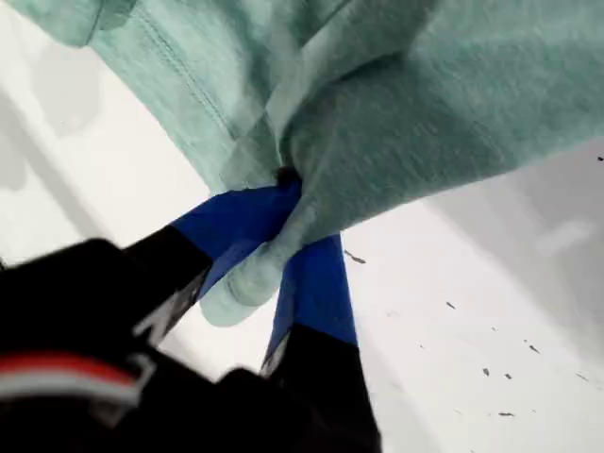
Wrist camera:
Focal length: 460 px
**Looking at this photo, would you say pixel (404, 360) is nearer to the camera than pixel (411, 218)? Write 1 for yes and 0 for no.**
0

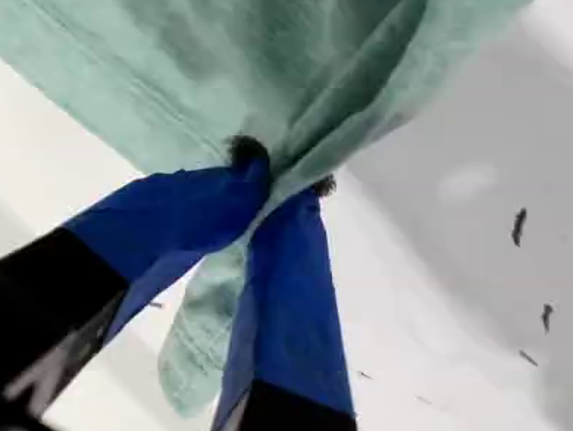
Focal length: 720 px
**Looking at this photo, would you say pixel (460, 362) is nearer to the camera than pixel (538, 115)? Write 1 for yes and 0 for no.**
0

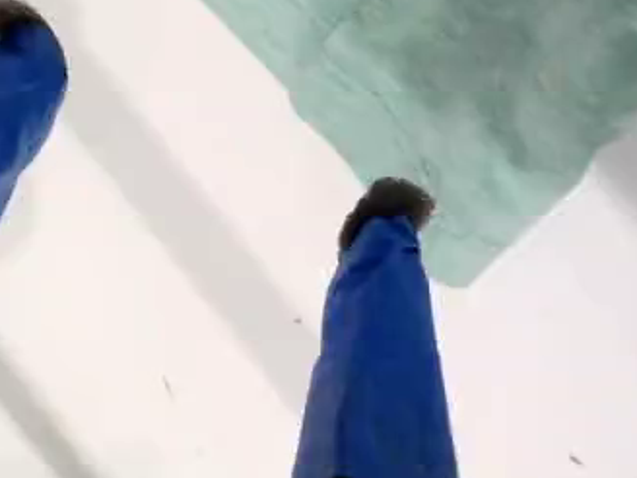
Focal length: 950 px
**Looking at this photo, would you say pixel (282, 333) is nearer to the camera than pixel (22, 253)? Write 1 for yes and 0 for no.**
1

